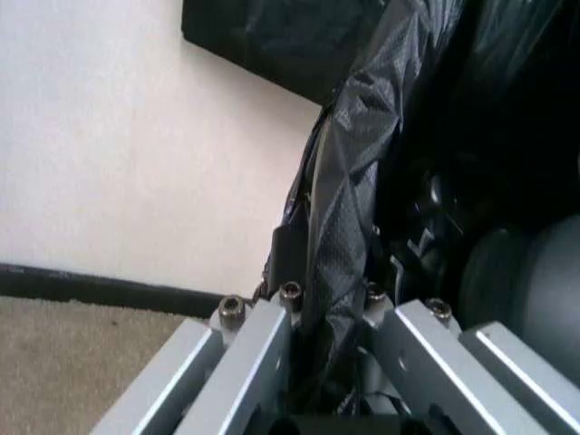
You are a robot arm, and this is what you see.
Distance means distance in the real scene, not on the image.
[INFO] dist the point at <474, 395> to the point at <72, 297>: 64.8cm
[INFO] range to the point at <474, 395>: 6.1cm
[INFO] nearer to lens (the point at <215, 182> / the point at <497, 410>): the point at <497, 410>
